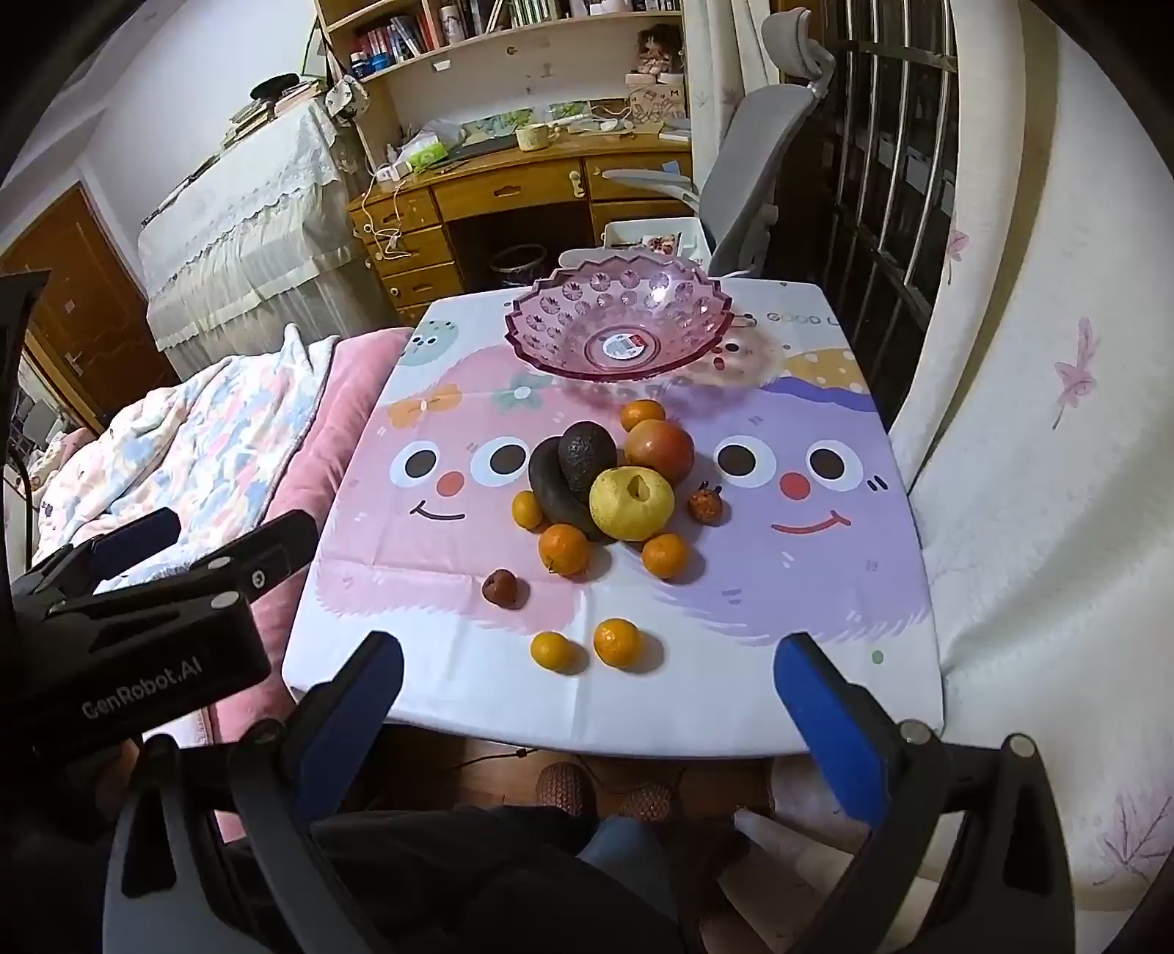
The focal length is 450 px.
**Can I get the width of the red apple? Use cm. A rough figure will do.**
7

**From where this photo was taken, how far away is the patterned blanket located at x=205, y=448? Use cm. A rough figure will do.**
85

